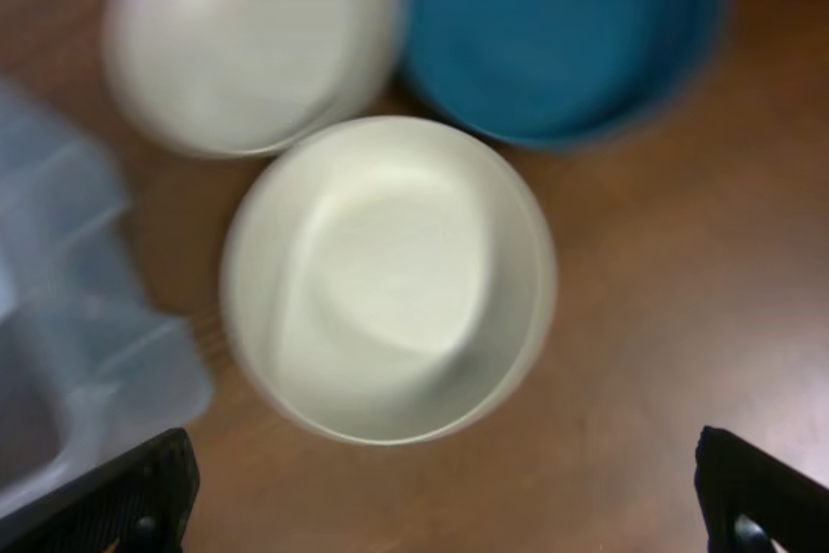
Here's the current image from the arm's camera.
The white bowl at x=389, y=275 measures 228 millimeters across.
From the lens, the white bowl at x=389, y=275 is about 358 millimeters away.
